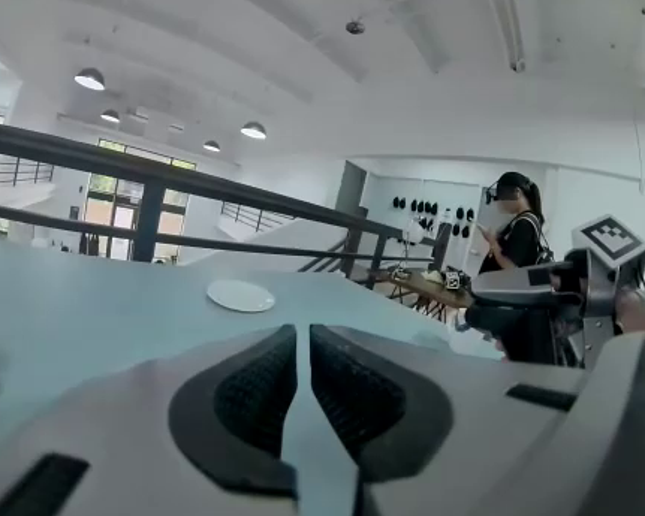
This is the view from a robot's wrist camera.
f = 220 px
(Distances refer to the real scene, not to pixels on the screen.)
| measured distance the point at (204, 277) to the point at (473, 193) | 4.87 m |
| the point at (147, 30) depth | 1.89 m |
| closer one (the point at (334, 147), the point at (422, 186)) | The point at (334, 147) |
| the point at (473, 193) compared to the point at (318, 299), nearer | The point at (318, 299) |
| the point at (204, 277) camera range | 0.53 m |
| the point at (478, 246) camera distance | 3.93 m |
